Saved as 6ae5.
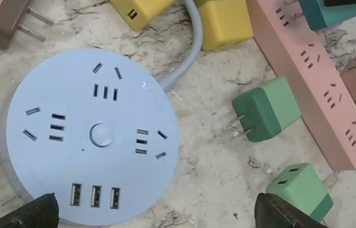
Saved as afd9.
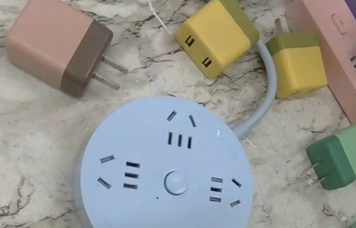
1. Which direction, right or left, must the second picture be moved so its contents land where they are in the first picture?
left
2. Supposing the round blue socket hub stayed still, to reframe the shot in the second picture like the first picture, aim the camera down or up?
down
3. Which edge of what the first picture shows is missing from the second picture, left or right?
right
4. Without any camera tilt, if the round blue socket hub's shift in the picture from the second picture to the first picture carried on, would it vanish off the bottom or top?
top
